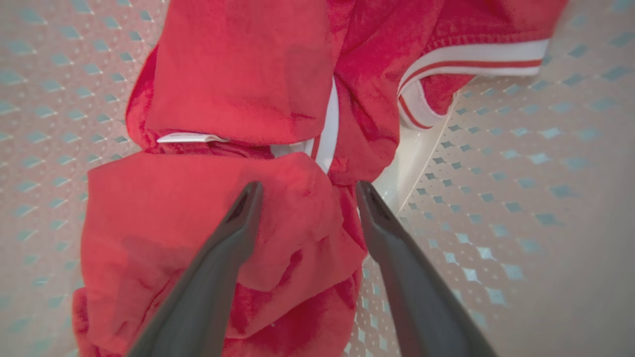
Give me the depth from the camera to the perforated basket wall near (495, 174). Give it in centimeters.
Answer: 12.0 centimeters
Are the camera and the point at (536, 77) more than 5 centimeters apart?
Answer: Yep
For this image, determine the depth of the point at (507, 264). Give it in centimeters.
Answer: 9.5 centimeters
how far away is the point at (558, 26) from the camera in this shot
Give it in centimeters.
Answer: 10.0 centimeters
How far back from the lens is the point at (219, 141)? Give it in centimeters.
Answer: 13.7 centimeters
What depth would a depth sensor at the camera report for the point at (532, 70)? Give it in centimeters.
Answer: 11.1 centimeters
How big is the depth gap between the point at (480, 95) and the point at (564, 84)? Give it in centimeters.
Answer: 4.4 centimeters
